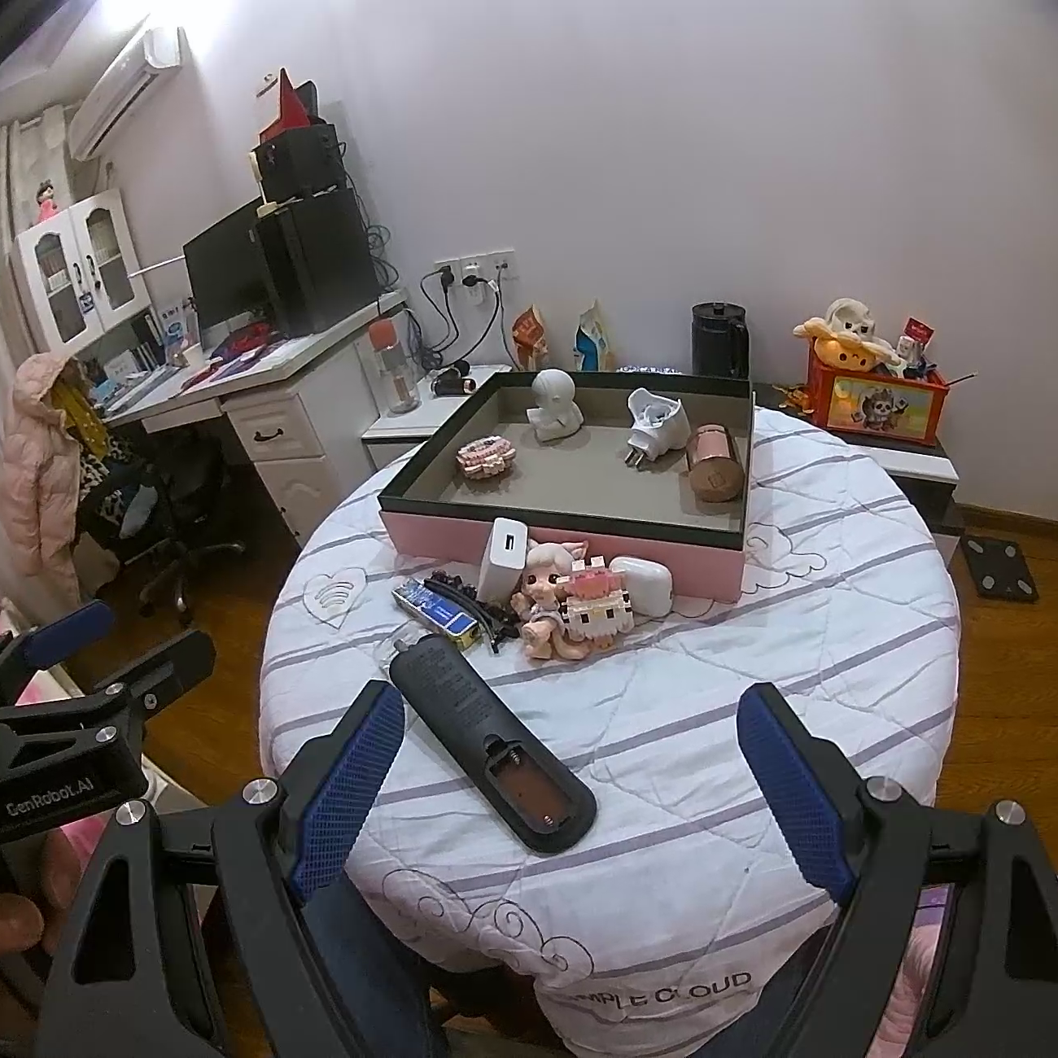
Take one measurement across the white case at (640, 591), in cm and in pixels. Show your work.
Actual size ≈ 3.7 cm
Opposite edges: (640, 558), (640, 614)
Apparent size = 614 - 558 = 56 px
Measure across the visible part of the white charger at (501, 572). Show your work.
Actual size ≈ 6.0 cm
Opposite edges: (494, 604), (513, 520)
Apparent size = √((513 - 494)² + (604 - 520)²) = 86 px
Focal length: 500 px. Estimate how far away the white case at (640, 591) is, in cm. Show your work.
Depth = focal length · actual size / apparent size = 500 · 3.7 / 56 = 33.0 cm
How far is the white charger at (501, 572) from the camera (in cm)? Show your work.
Depth = focal length · actual size / apparent size = 500 · 6.0 / 86 = 34.9 cm
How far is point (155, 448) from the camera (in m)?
1.34
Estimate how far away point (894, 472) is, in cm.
91.3
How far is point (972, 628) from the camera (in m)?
1.01
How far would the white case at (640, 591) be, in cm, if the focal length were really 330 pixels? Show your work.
Depth = focal length · actual size / apparent size = 330 · 3.7 / 56 = 21.8 cm
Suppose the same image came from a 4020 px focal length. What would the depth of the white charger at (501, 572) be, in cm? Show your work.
Depth = focal length · actual size / apparent size = 4020 · 6.0 / 86 = 280.5 cm
